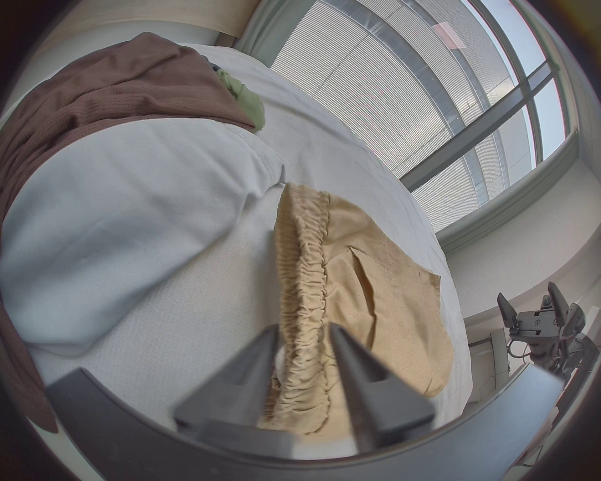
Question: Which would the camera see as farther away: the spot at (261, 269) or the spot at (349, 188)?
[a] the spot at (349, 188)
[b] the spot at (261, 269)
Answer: a

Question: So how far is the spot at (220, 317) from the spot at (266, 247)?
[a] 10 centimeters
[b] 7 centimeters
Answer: b

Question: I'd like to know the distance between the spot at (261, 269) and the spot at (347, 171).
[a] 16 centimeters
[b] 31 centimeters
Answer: b

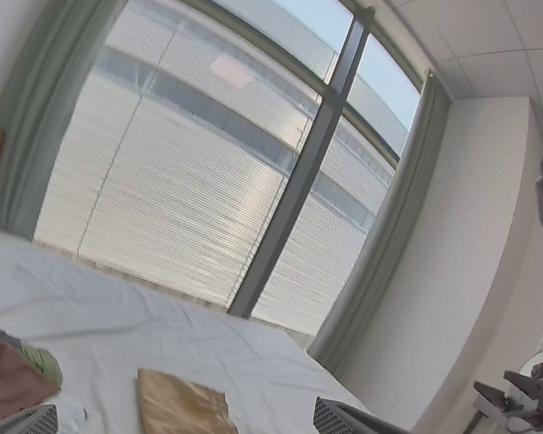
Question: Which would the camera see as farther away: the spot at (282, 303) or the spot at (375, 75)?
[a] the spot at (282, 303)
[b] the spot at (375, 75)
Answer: b

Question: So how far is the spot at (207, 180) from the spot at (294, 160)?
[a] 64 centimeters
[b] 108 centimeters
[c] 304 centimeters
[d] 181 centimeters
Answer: a

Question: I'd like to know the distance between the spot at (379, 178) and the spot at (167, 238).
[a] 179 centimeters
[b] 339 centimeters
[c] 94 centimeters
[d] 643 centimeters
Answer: a

